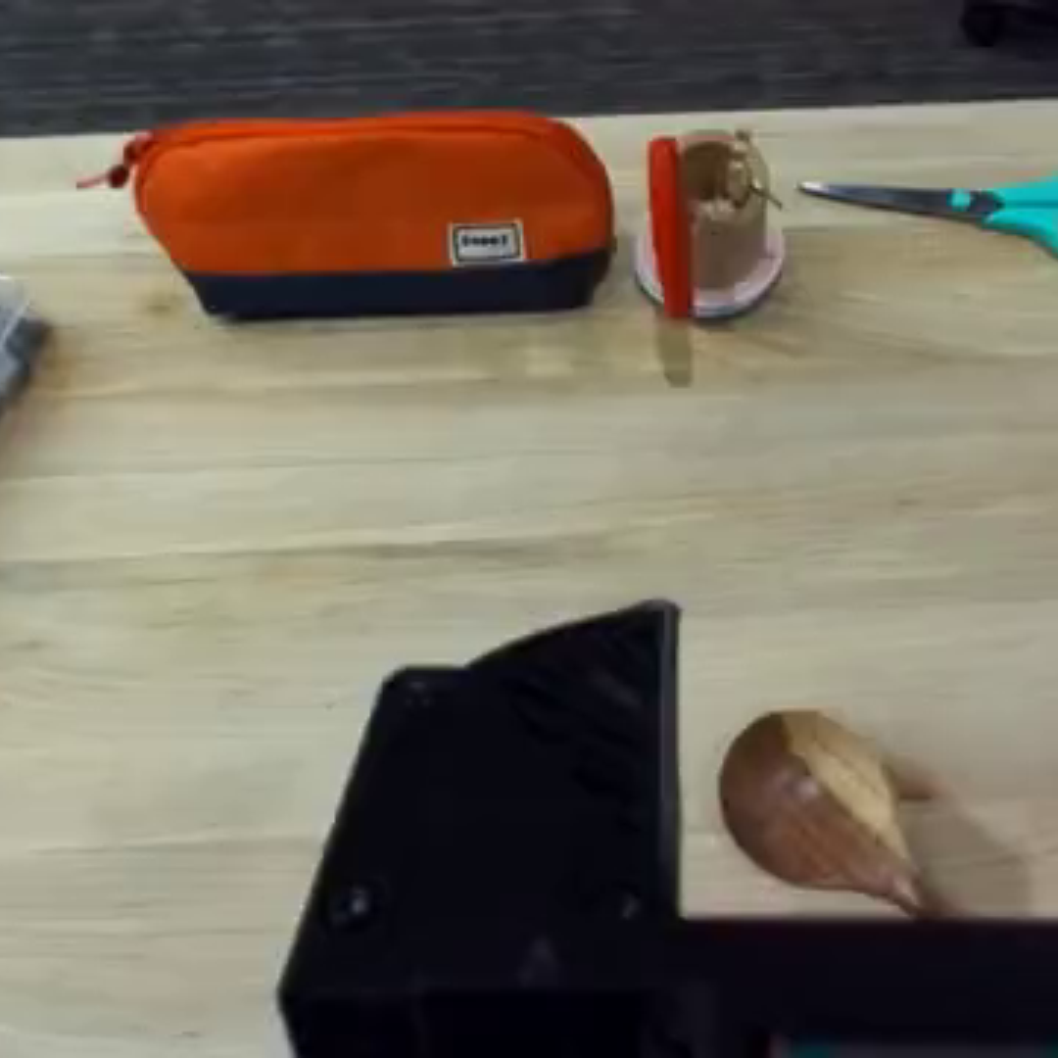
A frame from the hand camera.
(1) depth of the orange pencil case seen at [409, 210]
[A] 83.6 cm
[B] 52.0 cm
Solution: B
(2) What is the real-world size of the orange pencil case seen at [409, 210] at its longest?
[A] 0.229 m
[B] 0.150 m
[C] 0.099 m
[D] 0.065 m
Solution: A
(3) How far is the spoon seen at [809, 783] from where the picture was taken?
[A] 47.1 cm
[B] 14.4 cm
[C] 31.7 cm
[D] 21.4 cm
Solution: A
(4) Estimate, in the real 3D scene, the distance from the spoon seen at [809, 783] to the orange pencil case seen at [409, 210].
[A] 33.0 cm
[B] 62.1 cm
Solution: A
